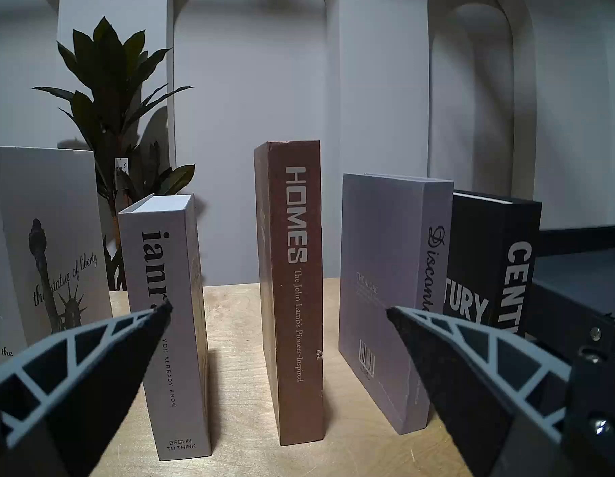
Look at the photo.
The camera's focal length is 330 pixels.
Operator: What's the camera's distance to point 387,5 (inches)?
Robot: Around 58.6 inches.
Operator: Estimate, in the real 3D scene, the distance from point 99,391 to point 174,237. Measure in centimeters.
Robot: Around 16.7 centimeters.
